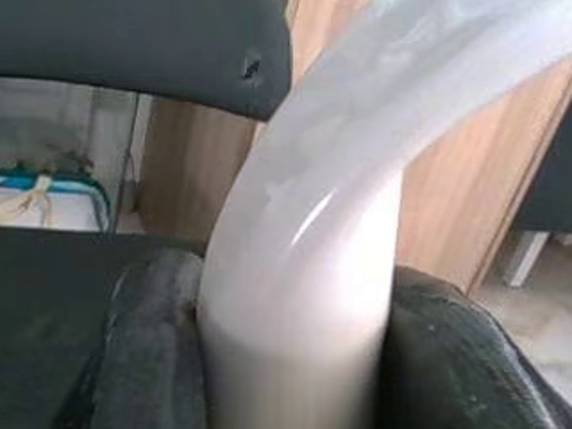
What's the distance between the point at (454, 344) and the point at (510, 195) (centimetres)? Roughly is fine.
138
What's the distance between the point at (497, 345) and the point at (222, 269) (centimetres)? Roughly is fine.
3
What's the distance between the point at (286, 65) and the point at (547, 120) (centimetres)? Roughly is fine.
70
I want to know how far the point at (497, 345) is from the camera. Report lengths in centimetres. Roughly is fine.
7
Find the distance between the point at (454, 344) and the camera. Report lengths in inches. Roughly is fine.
3
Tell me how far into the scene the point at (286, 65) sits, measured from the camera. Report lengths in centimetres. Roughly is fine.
80
